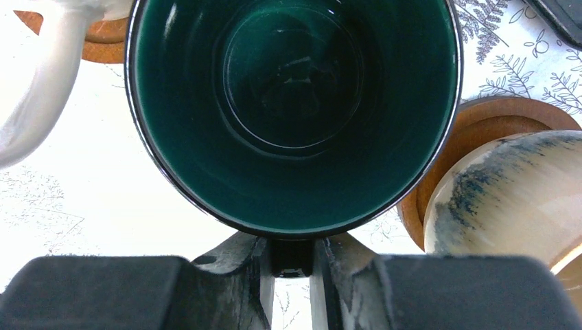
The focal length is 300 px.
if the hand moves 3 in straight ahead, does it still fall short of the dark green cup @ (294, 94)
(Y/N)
N
